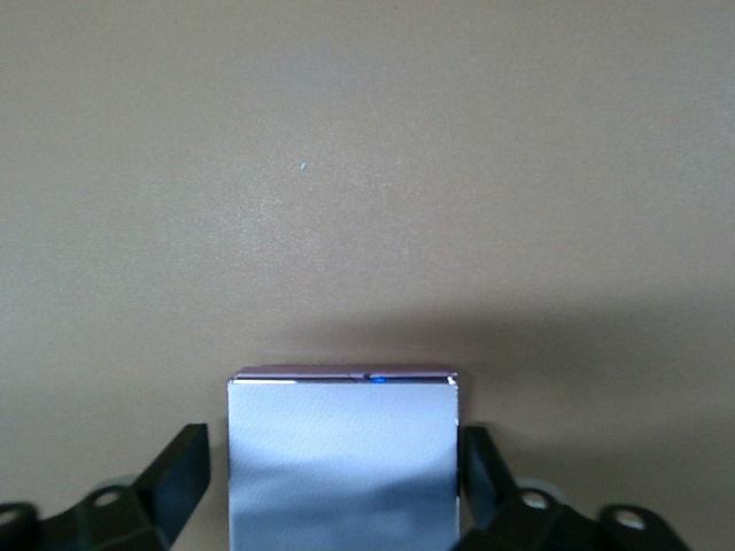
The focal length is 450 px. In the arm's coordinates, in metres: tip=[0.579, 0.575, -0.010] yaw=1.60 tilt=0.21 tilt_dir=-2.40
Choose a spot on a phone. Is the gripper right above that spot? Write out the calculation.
Phone: pixel (341, 458)
Spot straight below the gripper: (341, 438)
Error right in the picture ≈ 0.006 m
Error up in the picture ≈ 0.003 m
Picture right, in the arm's axes = (cos(yaw), sin(yaw)) = (cos(1.60), sin(1.60)) = (-0.029, 1.000)
Picture up, in the arm's axes = (-sin(yaw), cos(yaw)) = (-1.000, -0.029)
Move = error right × picture right + error up × picture up = 0.006 × (-0.029, 1.000) + 0.003 × (-1.000, -0.029) = (-0.003, 0.006) m
Target = tip + move = (0.579, 0.575) + (-0.003, 0.006) = (0.576, 0.581) m
Distance to move = √((-0.003)² + 0.006²) = 0.007 m
Lined up (within 0.02 m)? 0.007 < 0.02, so yes
